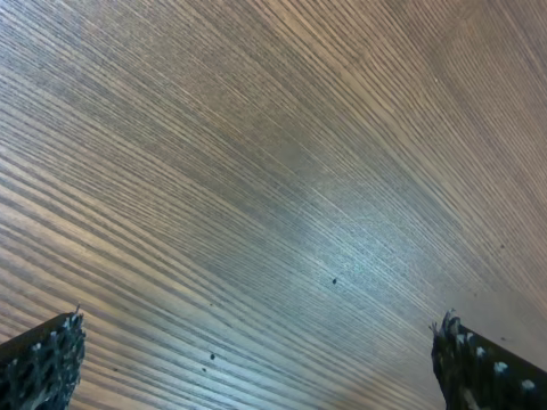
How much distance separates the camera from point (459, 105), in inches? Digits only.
9.2
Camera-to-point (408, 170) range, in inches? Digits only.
9.3
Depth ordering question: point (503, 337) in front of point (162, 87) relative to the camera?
No
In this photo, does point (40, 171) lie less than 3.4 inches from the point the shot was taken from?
No
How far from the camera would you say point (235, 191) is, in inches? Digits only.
7.9
